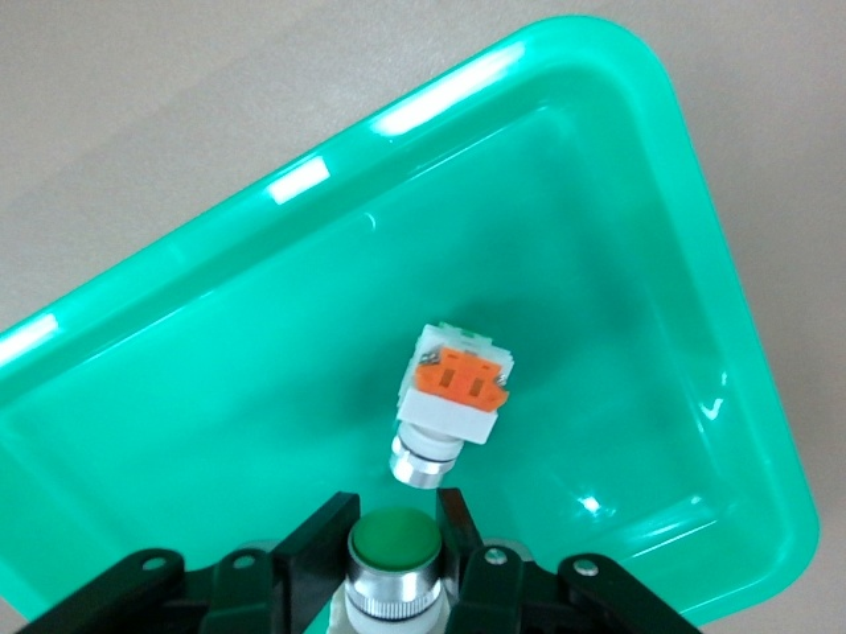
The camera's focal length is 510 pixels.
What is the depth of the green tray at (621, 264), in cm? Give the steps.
Physical span ≈ 27.1 cm
Edges: (25, 320), (752, 320)
Span in pixels = 752 - 25 = 727 px
Depth = focal length · physical span / span in pixels = 510 · 27.1 / 727 = 19.0 cm
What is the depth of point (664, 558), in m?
0.253
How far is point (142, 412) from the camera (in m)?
0.230
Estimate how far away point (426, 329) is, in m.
0.199
